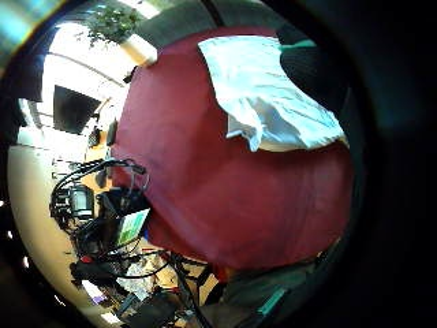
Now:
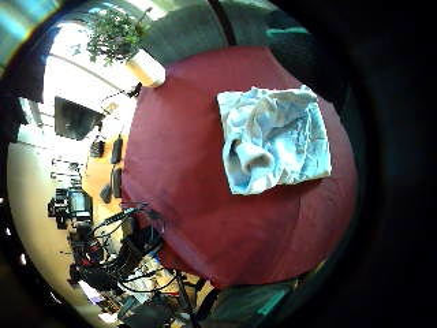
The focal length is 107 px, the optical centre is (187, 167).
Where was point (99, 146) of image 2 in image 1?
[96, 134]
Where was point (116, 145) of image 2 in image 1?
[112, 127]
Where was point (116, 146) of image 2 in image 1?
[112, 129]
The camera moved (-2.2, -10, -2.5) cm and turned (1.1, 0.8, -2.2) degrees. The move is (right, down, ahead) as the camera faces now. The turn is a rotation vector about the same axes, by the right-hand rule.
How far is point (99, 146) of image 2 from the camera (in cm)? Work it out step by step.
Same point in image 1: (96, 134)
Lens distortion: too large to triangulate
Estimated depth ≈ 59.4 cm
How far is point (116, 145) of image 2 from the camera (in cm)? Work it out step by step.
Same point in image 1: (112, 127)
Lens distortion: too large to triangulate
Estimated depth ≈ 49.4 cm
